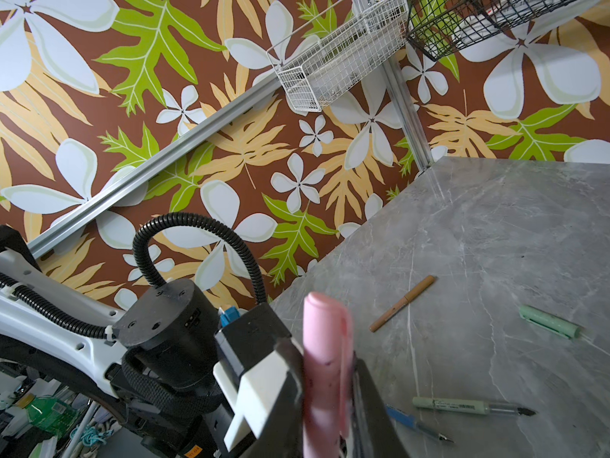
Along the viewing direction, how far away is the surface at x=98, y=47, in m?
Around 0.518m.
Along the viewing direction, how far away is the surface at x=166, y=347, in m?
Around 0.186m.
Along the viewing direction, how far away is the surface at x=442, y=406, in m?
Around 0.292m.
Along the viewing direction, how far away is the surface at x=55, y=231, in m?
Around 0.546m.
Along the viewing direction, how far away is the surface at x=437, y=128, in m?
Around 0.683m.
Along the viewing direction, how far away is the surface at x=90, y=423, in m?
Around 0.671m.
